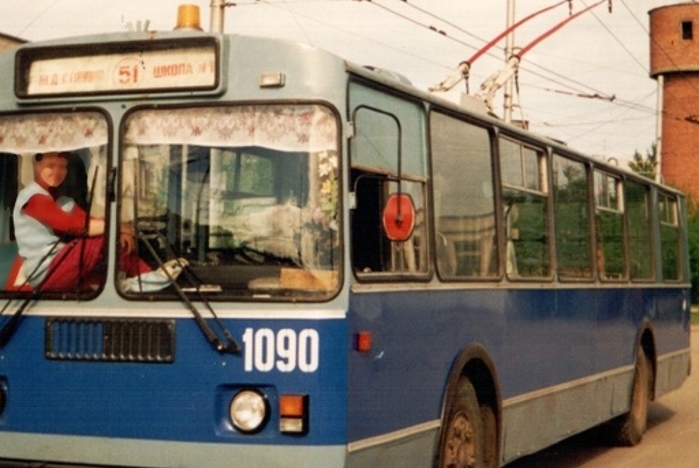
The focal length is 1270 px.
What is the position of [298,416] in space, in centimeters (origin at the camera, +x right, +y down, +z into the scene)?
(-25, 90, 641)

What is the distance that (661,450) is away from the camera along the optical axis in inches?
517

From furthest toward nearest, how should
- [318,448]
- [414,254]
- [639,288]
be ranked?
[639,288]
[414,254]
[318,448]

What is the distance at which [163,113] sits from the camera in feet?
22.2

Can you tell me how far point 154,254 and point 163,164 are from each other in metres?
0.48

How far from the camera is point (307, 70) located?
6.66 meters

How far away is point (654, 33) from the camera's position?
3055 inches

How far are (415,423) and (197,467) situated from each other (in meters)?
1.49

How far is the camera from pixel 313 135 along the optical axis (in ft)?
21.7

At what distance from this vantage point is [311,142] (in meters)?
6.61

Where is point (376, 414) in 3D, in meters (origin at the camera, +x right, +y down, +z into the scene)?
(0.14, 0.96, 6.88)

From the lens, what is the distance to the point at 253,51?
22.1 ft

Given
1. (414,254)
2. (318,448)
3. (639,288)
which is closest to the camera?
(318,448)

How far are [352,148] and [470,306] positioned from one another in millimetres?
2054

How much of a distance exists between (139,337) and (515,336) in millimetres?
3576

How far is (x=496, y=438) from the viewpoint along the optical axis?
8.90 metres

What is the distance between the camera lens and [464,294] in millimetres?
8353

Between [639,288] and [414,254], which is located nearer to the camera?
[414,254]

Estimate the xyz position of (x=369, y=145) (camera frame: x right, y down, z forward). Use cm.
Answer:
(11, -49, 704)

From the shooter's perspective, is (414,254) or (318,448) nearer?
(318,448)

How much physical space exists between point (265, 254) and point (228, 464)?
1.06 m

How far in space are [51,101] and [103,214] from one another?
0.76 metres

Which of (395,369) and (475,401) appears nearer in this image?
(395,369)
